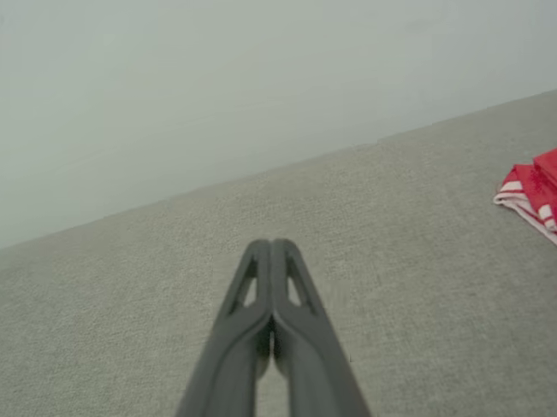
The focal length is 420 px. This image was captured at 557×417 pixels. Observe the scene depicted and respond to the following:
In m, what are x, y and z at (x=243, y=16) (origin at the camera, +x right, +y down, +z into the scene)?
(-0.048, -0.258, 0.568)

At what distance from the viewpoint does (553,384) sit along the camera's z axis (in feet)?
0.58

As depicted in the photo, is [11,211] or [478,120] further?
[11,211]

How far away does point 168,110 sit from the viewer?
24.91 inches

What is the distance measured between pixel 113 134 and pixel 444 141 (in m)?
0.49

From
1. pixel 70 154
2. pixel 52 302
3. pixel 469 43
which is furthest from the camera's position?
pixel 70 154

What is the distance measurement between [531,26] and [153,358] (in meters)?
0.61

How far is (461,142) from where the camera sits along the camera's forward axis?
1.248 ft

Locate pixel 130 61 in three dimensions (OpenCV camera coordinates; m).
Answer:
(-0.213, -0.213, 0.600)

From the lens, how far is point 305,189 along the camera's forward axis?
38.7 centimetres

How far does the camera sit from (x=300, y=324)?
7.4 centimetres

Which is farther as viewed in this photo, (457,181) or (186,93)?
(186,93)

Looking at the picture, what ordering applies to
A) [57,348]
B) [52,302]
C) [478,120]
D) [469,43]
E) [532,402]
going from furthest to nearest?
[469,43] > [478,120] > [52,302] > [57,348] > [532,402]

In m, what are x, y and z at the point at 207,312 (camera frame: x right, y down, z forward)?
(-0.048, 0.069, 0.275)

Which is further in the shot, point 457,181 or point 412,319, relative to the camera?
point 457,181

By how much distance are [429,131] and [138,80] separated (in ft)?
1.37

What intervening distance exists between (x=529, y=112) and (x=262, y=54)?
344 millimetres

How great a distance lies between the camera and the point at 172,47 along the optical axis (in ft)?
1.93

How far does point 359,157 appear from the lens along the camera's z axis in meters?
0.42

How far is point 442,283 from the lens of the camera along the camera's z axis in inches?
9.45

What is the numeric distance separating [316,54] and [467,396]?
503 mm

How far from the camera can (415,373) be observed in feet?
0.65

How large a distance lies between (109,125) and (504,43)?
58.1cm
